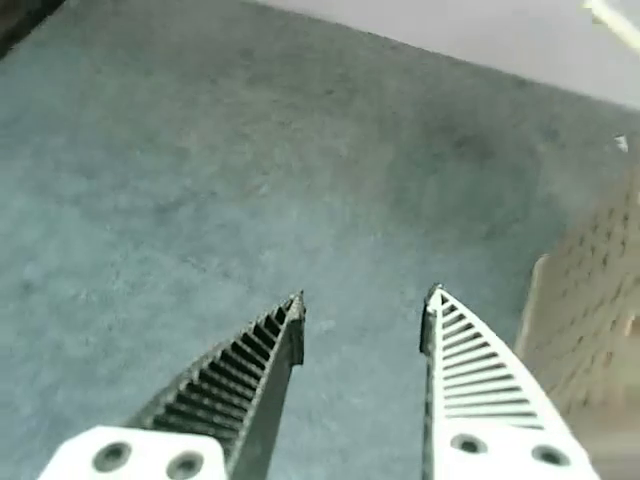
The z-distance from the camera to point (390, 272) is 0.34 meters.
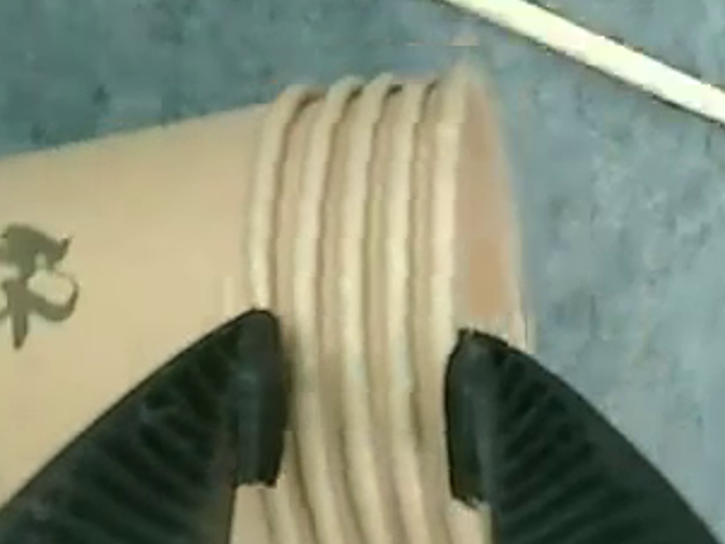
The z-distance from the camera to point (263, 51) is 0.19 meters.
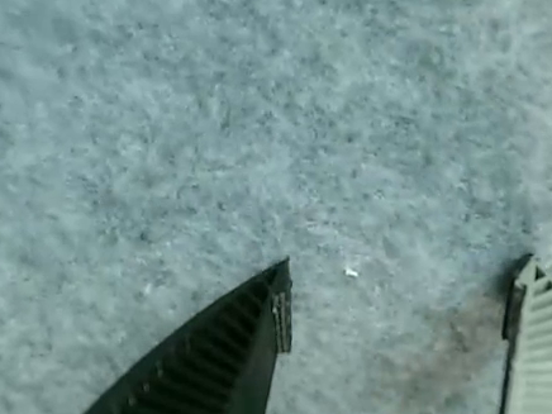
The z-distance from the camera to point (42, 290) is 0.13 meters.
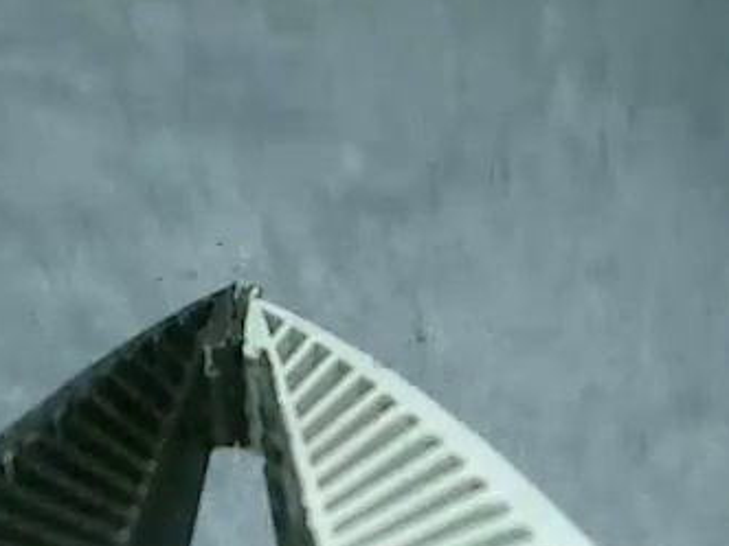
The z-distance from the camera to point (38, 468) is 0.10 meters.
